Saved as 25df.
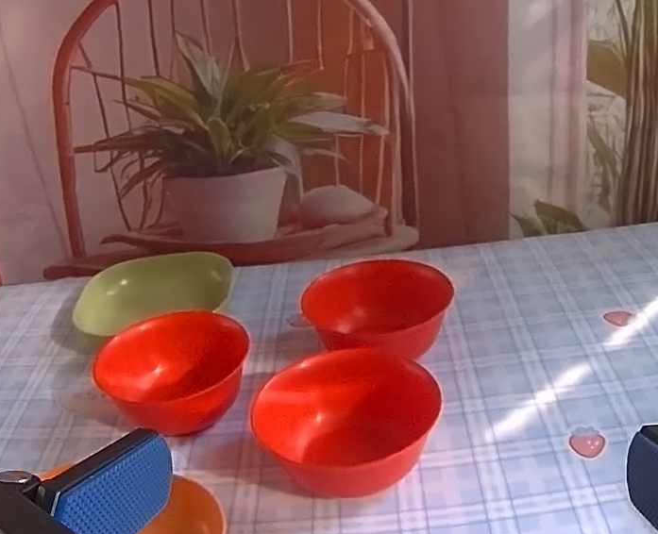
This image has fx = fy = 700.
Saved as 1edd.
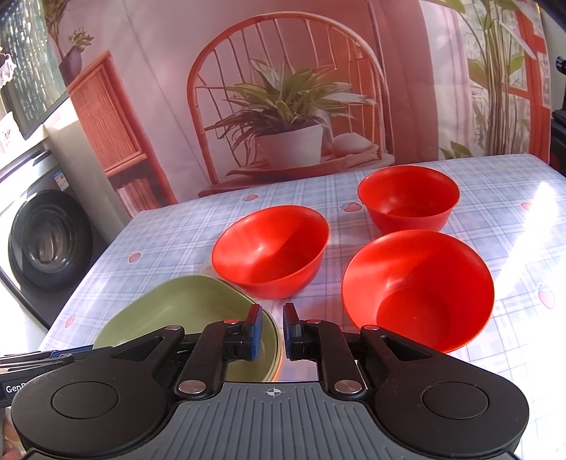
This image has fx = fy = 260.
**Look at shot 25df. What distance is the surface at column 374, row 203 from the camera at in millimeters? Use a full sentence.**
The camera's distance to the surface at column 374, row 203 comes out to 818 millimetres.

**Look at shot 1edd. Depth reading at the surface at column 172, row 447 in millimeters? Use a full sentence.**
The distance from the camera to the surface at column 172, row 447 is 36 millimetres.

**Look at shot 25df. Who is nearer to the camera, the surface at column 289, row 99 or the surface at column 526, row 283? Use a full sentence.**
Depth-wise, of the surface at column 289, row 99 and the surface at column 526, row 283, the nearer is the surface at column 526, row 283.

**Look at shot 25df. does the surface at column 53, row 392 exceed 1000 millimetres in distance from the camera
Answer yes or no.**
no

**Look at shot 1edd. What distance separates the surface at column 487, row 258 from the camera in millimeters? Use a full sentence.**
From where the picture was taken, the surface at column 487, row 258 is about 204 millimetres away.

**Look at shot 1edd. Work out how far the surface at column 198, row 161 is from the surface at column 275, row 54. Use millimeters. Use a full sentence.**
The Euclidean distance from the surface at column 198, row 161 to the surface at column 275, row 54 measures 298 millimetres.

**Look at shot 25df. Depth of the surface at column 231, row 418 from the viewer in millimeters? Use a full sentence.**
Seen from the camera, the surface at column 231, row 418 lies at a depth of 497 millimetres.

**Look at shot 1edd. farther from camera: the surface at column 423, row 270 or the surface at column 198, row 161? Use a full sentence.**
Of the pair the surface at column 423, row 270 and the surface at column 198, row 161, the one farther out is the surface at column 198, row 161.

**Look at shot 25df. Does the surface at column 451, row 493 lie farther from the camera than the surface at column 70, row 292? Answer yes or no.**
no

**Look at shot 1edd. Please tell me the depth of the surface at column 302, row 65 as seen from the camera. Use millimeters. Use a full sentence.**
The surface at column 302, row 65 sits 408 millimetres from the camera.

